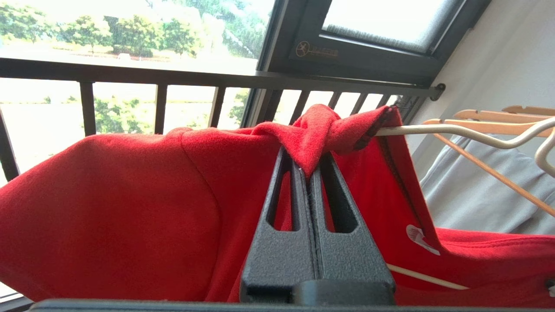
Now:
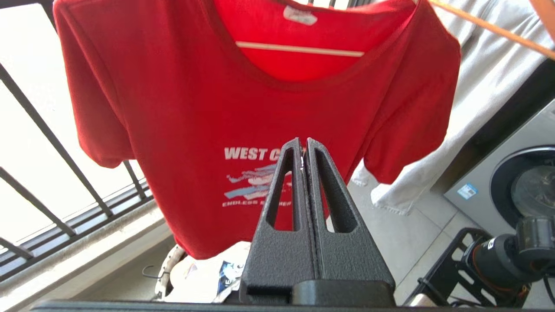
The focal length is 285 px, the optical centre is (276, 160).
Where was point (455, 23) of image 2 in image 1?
[511, 197]
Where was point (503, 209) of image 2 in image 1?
out of view
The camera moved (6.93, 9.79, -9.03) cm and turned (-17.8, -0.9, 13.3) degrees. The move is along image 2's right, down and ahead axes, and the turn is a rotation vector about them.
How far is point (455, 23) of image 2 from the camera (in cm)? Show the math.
Same point in image 1: (511, 197)
Lens distortion: small
Without the rotation = (511, 197) rotated by (17.8, 0.9, -13.3) degrees = (520, 49)
Shift in x = 520 - 455 = 65 px
Pixels from centre = 520 - 276 = 244 px
Depth = (focal length * move right - pixels from centre * move ahead) / shift = (285 * 6.93 - 244 * (-9.03)) / 65 = (1975.05 - (-2203.32)) / 65 = 4178.37 / 65 = 64.3 cm
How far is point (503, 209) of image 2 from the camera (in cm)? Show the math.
Same point in image 1: out of view, so can't triangulate
Estimated depth ~ 133.7 cm
